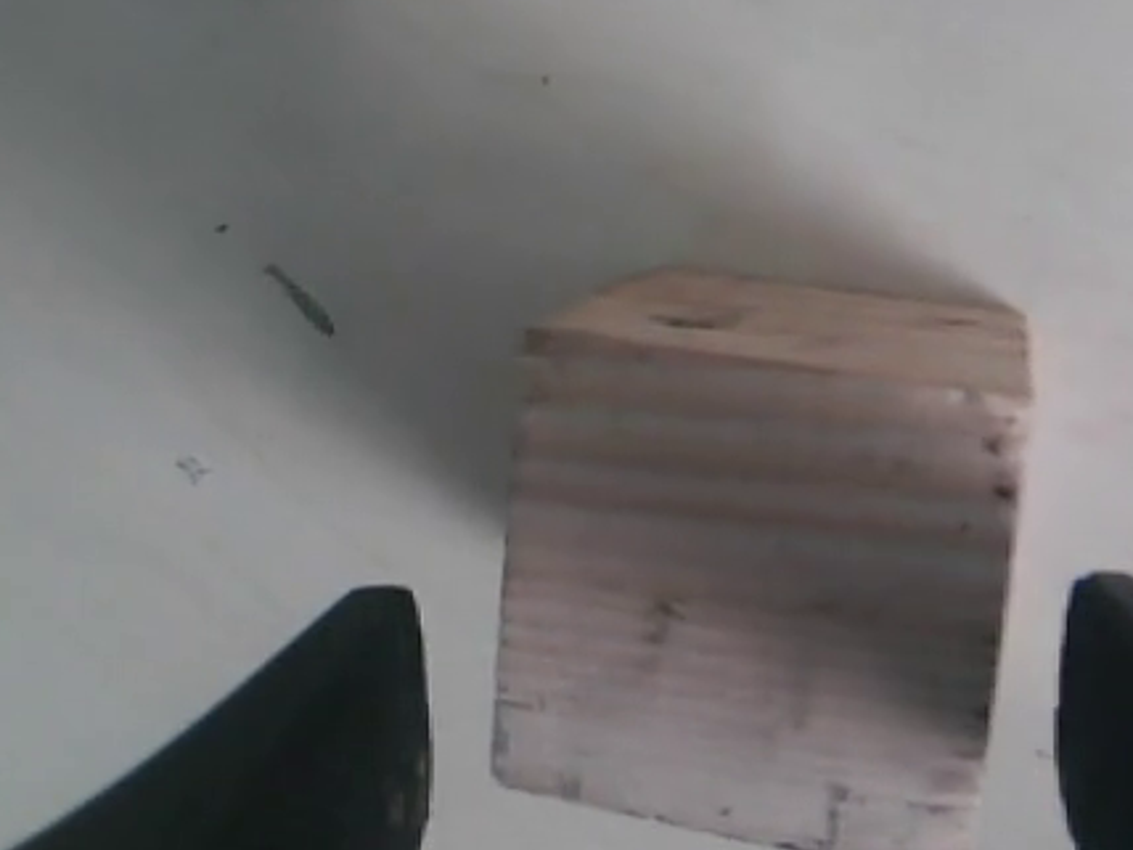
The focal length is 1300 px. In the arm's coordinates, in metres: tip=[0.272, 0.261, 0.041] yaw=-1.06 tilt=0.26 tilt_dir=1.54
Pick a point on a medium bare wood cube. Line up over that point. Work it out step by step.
Medium bare wood cube: pixel (758, 578)
Going straight down, the gripper lands at: (759, 637)
Error right in the image ≈ 0.000 m
Error up in the image ≈ 0.006 m
Image right, in the arm's axes = (cos(yaw), sin(yaw)) = (cos(-1.06), sin(-1.06)) = (0.489, -0.872)
Image up, in the arm's axes = (-sin(yaw), cos(yaw)) = (0.872, 0.489)
Move = error right * image right + error up * image up = 0.000 * (0.489, -0.872) + 0.006 * (0.872, 0.489) = (0.005, 0.003) m
Target = tip + move = (0.272, 0.261) + (0.005, 0.003) = (0.277, 0.264) m
Length of the move = sqrt(0.005^2 + 0.003^2) = 0.006 m
Lined up already (within 0.02 m)? 0.006 < 0.02, so yes
